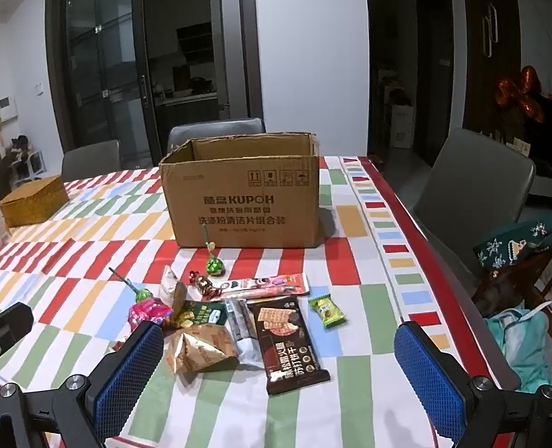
(1) Find the depth of the point at [136, 46].
Solution: About 1348 mm.
(2) The point at [321, 327] is less than 550 mm from camera, true? True or false?
Solution: True.
(3) depth check: the point at [274, 267] vs the point at [425, 120], which is farther
Solution: It would be the point at [425, 120].
